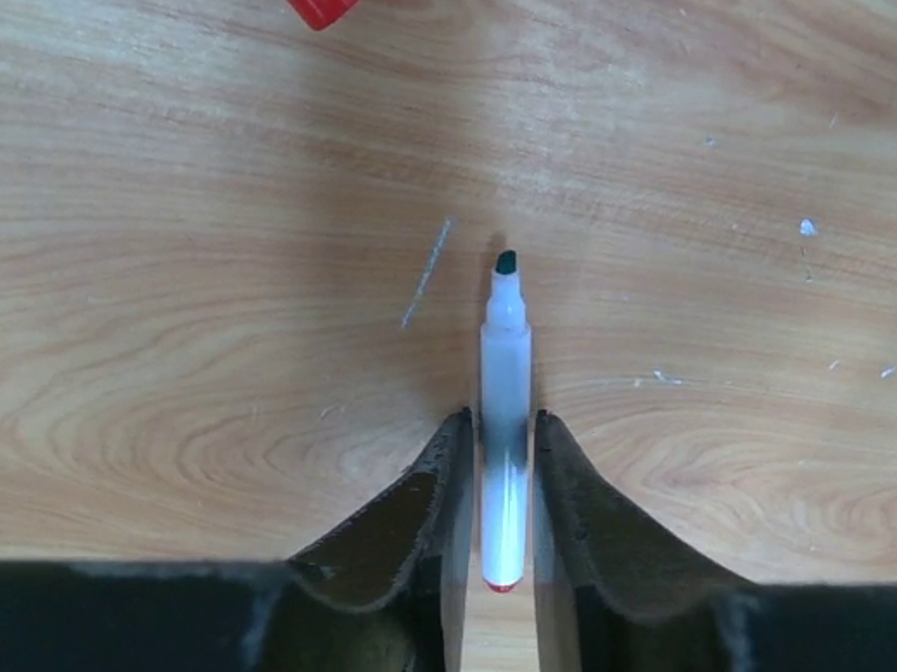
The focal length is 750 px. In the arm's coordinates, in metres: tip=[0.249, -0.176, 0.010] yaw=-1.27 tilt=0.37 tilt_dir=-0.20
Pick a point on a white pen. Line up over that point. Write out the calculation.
White pen: pixel (503, 330)
Going straight down, the gripper lands at: (499, 419)
Offset right in the picture: about -0.001 m
Offset up in the picture: about 0.025 m
Picture right, in the arm's axes = (cos(yaw), sin(yaw)) = (cos(-1.27), sin(-1.27)) = (0.296, -0.955)
Picture up, in the arm's axes = (-sin(yaw), cos(yaw)) = (0.955, 0.296)
Move = offset right * picture right + offset up * picture up = -0.001 * (0.296, -0.955) + 0.025 * (0.955, 0.296) = (0.024, 0.008) m
Goal = tip + move = (0.249, -0.176) + (0.024, 0.008) = (0.273, -0.168) m
Length of the move = sqrt(0.024^2 + 0.008^2) = 0.025 m
Already lined up (within 0.02 m)? 0.025 >= 0.02, so no
